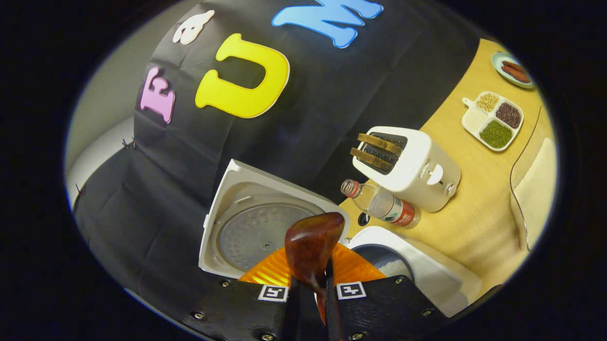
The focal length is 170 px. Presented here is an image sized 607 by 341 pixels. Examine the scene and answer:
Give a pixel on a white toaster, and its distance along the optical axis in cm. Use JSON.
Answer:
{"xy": [412, 165], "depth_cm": 21.7}

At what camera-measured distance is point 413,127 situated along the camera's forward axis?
1.456 feet

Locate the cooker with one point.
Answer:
(432, 277)

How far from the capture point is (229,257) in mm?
208

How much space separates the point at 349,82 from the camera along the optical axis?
40.2 centimetres

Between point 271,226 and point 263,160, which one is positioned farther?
point 263,160

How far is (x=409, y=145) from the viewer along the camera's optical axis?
0.798 feet

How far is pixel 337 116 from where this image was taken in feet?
1.52

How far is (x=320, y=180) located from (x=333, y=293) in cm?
52.5

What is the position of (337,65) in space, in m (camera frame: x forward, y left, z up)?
(0.378, -0.094, 0.342)

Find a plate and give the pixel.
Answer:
[499,60]

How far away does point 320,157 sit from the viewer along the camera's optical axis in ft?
1.78

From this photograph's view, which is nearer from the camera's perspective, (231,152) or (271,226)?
(271,226)

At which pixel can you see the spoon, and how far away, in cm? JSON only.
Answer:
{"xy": [313, 242], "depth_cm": 7.6}

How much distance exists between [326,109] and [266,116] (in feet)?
0.62

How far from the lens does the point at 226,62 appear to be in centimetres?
39.0

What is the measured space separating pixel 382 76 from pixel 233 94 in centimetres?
46.6

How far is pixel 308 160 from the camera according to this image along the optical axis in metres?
0.56

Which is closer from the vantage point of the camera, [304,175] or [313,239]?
[313,239]

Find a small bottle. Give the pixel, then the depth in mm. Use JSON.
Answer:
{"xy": [383, 205], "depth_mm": 264}

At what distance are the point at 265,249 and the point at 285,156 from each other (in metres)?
0.39

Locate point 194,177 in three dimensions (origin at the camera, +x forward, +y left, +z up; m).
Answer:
(0.652, 0.506, -0.036)

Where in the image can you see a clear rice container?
(535, 188)
